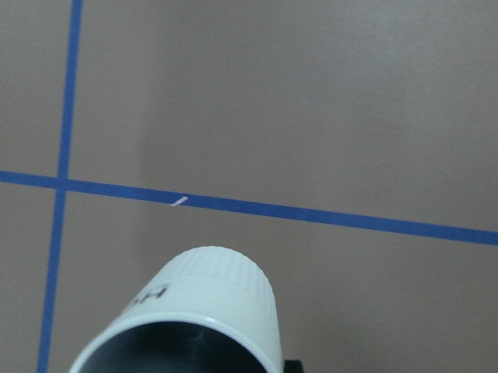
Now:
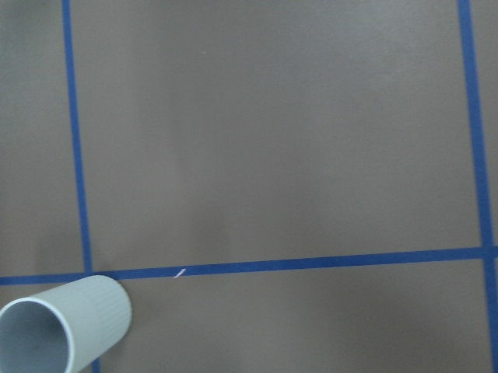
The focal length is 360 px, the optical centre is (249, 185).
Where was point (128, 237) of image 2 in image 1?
[121, 145]
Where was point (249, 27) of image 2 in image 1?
out of view
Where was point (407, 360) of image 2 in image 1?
[430, 351]
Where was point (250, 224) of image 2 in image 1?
[278, 159]
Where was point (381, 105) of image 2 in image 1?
[471, 48]
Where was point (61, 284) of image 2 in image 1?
[22, 186]
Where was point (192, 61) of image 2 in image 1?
out of view
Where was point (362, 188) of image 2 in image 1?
[426, 142]
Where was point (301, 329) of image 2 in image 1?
[313, 295]
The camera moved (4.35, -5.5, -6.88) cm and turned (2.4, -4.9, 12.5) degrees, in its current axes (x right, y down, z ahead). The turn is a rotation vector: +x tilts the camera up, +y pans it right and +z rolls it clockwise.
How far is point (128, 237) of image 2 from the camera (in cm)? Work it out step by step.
Same point in image 1: (121, 145)
Lens distortion: small
With the camera's turn undone = (121, 145) rotated by (-2.4, 4.9, -12.5) degrees = (151, 185)
Disparity in y = 185 - 237 = -52 px
Pixels from centre = 185 - 185 = 0 px
Depth = (focal length * move down - pixels from centre * move ahead) / disparity = (360 * (-5.5) - 0 * (-6.88)) / (-52) = (-1980 - 0) / (-52) = -1980 / (-52) = 38.1 cm
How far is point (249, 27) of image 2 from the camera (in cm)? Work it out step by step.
Same point in image 1: out of view, so can't triangulate
Depth: about 35.6 cm
